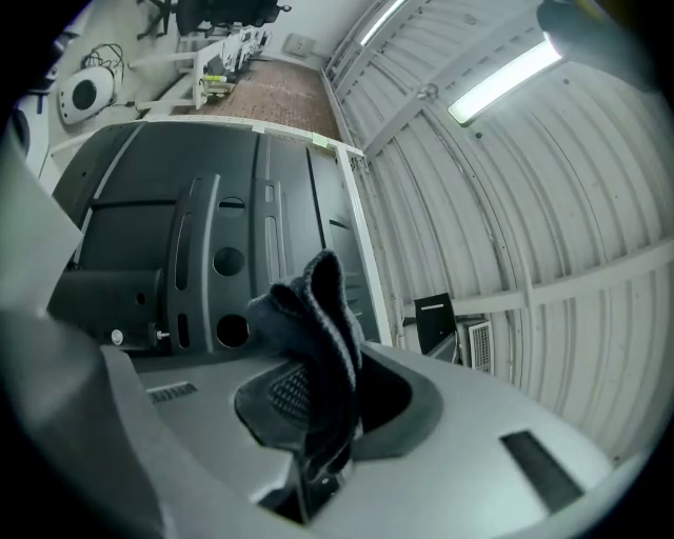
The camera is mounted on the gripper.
### Between the spot at pixel 438,141 and the spot at pixel 276,157, which is further from where the shot was taken?
the spot at pixel 438,141

### Who's farther from the camera here, the spot at pixel 422,223 or the spot at pixel 210,215?
the spot at pixel 422,223

### How far does the spot at pixel 422,223 sit from the spot at pixel 276,157?
1.520m

### Can you tell how far the spot at pixel 231,225 is from the camera?
0.148m

### Am I right that the spot at pixel 405,173 is closer to the camera than the spot at pixel 210,286, or not? True or false?
false

### What distance is there between the spot at pixel 405,173 and the spot at pixel 231,225?
1.952m

